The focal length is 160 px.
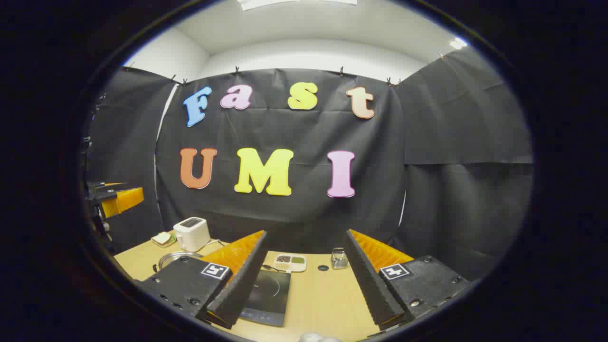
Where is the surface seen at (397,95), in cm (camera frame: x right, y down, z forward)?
(65.0, -62.2, 77.3)

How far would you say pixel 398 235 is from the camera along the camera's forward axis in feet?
2.376

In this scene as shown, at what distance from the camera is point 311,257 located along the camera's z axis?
693mm

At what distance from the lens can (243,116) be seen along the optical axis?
872mm

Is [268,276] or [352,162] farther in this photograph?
[352,162]

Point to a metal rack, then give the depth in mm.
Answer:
(338, 259), 591 mm

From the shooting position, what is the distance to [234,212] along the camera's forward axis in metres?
0.834

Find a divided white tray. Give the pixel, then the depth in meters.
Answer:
[290,262], 0.637 meters

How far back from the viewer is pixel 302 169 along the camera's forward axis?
843 millimetres

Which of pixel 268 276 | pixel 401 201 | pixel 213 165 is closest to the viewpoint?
pixel 268 276

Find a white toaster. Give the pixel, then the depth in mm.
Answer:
(191, 233), 570 mm

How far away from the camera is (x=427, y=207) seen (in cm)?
54.6

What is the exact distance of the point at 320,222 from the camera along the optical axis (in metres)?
0.822

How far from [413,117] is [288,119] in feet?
2.506

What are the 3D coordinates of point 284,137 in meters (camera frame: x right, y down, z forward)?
(-0.111, -0.250, 0.868)

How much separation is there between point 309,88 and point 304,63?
0.357 meters

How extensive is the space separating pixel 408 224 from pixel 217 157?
1230mm

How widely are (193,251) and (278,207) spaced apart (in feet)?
1.946

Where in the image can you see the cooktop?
[267,297]

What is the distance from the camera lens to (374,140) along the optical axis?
31.27 inches

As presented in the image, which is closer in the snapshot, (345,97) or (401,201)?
(401,201)
